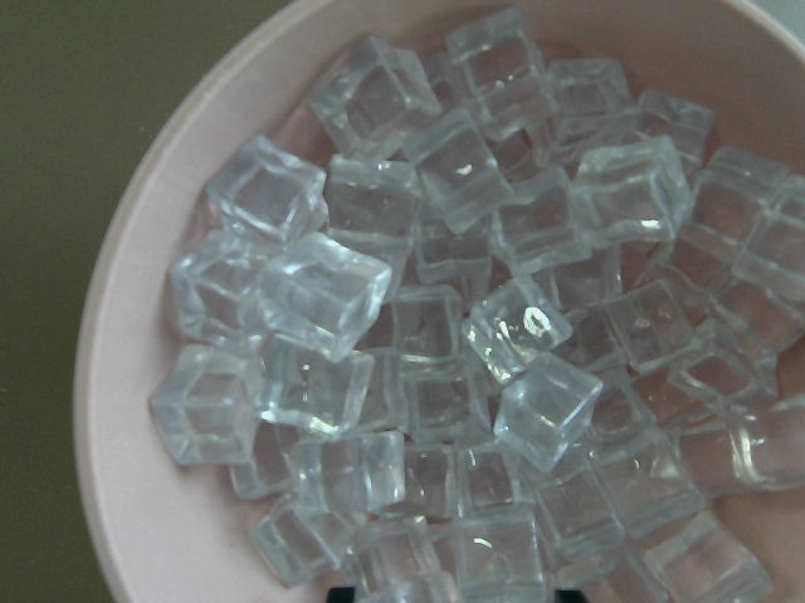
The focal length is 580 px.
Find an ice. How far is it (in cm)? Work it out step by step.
Location: (205, 411)
Opposite edges: (199, 463), (210, 347)
Apparent span = √((210 - 199)² + (463 - 347)²) = 117 px
Actual span ≈ 2.9 cm
Distance = focal length · actual span / apparent span = 580 · 2.9 / 117 = 14.4 cm
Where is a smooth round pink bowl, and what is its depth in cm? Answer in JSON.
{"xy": [166, 521], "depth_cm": 13.9}
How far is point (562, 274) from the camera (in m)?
0.177
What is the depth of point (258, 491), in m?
0.163
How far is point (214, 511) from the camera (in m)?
0.154
